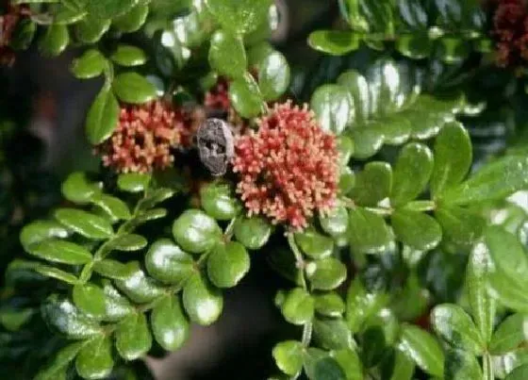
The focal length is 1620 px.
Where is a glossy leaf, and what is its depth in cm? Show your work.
Location: (451, 157)
Edges: (440, 192), (458, 123)
Apparent span = sqrt((458 - 440)^2 + (192 - 123)^2) = 71 px
Actual span: about 1.6 cm
Depth = focal length * actual span / apparent span = 1620 * 1.6 / 71 = 36.5 cm
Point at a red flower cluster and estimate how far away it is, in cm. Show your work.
Location: (287, 167)
Edges: (285, 103), (291, 226)
Apparent span = sqrt((291 - 285)^2 + (226 - 103)^2) = 123 px
Actual span: about 2.7 cm
Depth = focal length * actual span / apparent span = 1620 * 2.7 / 123 = 35.6 cm
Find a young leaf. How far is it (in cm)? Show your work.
Location: (102, 117)
Edges: (94, 144), (108, 90)
Apparent span = sqrt((108 - 94)^2 + (144 - 90)^2) = 56 px
Actual span: about 1.3 cm
Depth = focal length * actual span / apparent span = 1620 * 1.3 / 56 = 37.6 cm
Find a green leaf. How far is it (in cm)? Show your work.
Location: (480, 290)
Edges: (476, 244), (486, 342)
Apparent span = sqrt((486 - 476)^2 + (342 - 244)^2) = 99 px
Actual span: about 2.1 cm
Depth = focal length * actual span / apparent span = 1620 * 2.1 / 99 = 34.4 cm
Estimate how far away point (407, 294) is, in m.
0.404
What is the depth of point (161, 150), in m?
0.382
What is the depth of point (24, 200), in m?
0.470
